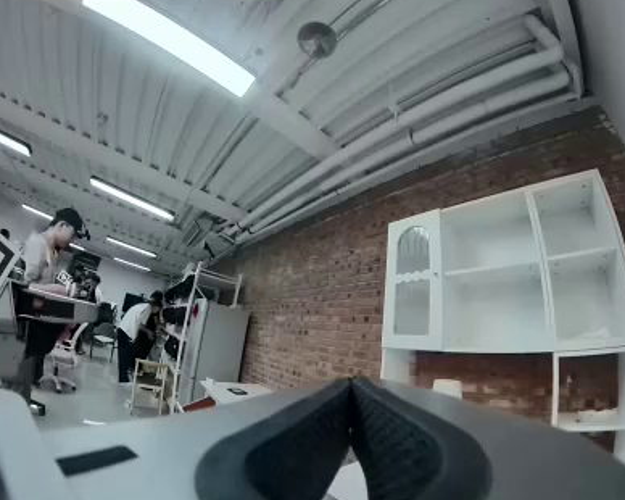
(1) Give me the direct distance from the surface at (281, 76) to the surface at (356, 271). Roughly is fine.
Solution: 1.6 m.
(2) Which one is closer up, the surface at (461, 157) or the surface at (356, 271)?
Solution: The surface at (461, 157).
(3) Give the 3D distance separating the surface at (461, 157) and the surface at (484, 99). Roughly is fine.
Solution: 0.4 m.
